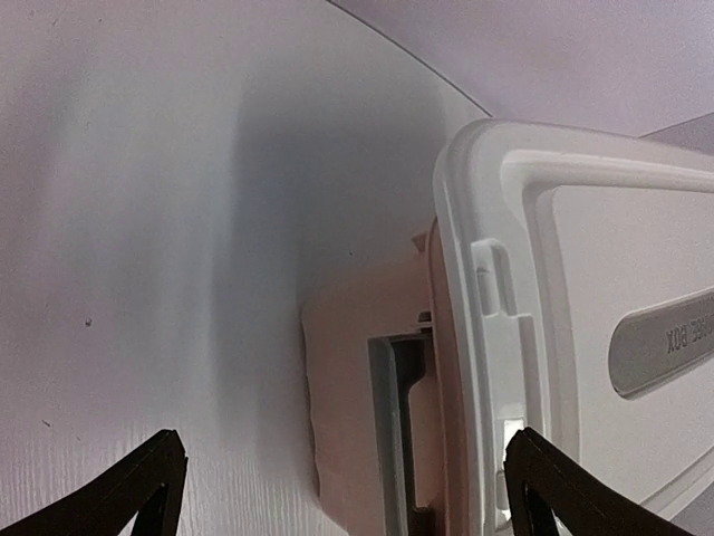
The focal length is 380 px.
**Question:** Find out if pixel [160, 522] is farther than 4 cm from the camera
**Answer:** Yes

